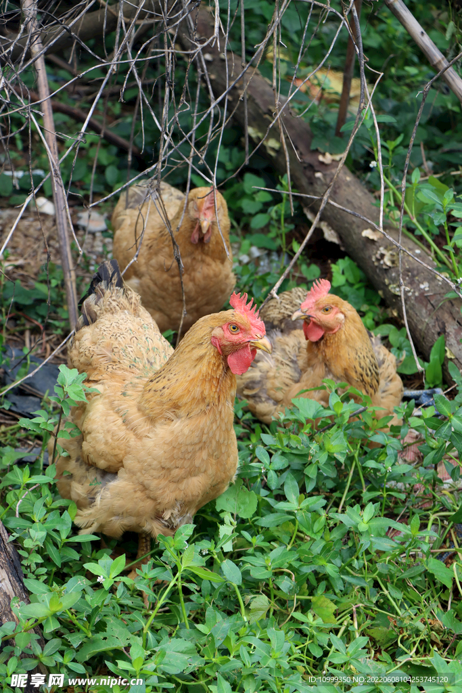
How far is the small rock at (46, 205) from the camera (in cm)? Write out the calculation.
Endpoints: (35, 205), (54, 206)
True size ≈ 16.4 cm
Apparent size = √((54 - 35)² + (206 - 205)²) = 19 px
Focal length ≈ 540 px
Distance = focal length · true size / apparent size = 540 · 16.4 / 19 = 466.1 cm
